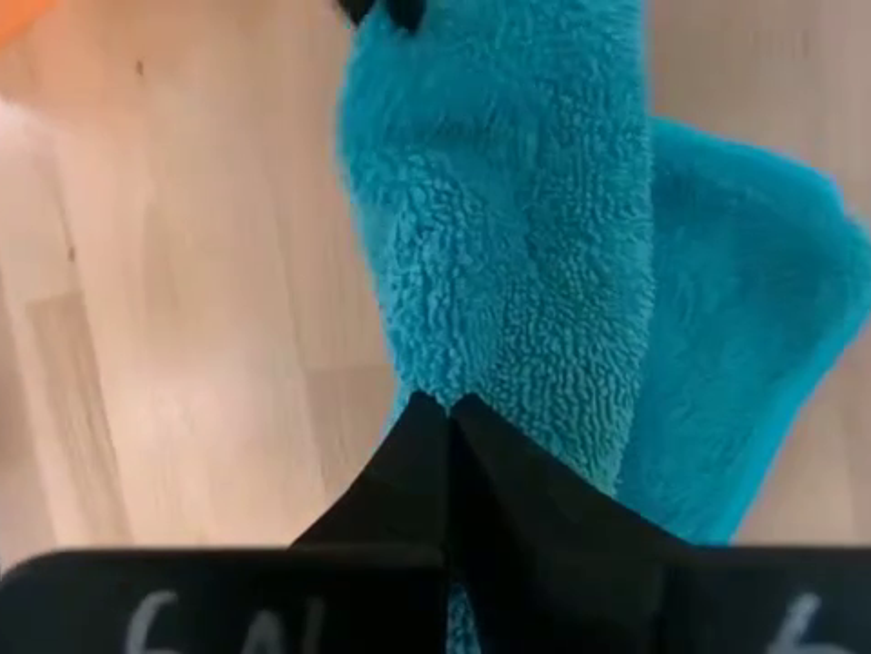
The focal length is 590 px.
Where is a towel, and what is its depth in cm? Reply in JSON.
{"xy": [623, 264], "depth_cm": 11.0}
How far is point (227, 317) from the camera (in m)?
0.20
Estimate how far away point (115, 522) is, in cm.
22.8
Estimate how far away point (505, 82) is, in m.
0.11
